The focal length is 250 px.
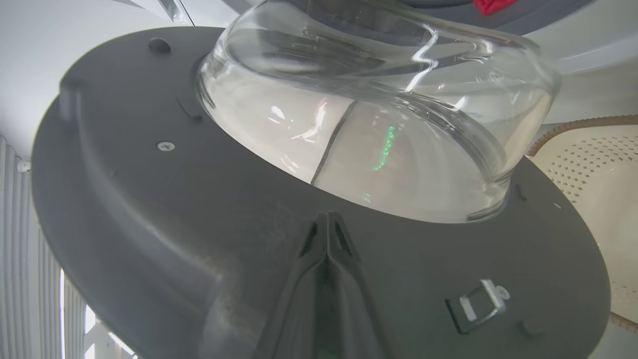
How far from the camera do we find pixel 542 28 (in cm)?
25.3

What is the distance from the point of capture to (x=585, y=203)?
0.32m

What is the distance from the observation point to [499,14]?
26.0cm
